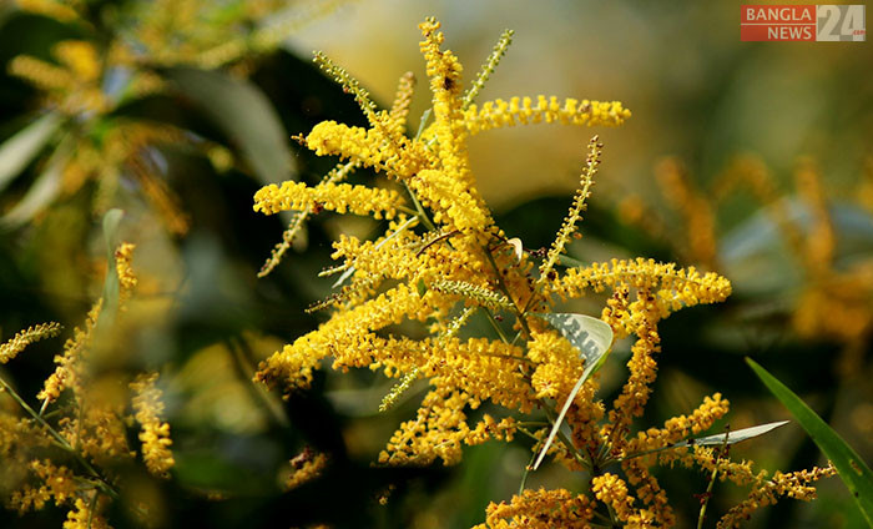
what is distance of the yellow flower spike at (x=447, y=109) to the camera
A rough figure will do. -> 51 cm
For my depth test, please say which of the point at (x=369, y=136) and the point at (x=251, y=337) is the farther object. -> The point at (x=251, y=337)
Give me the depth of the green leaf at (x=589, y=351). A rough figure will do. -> 48 cm
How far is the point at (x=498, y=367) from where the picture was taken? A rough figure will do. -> 50 cm
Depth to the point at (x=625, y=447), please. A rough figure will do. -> 51 cm
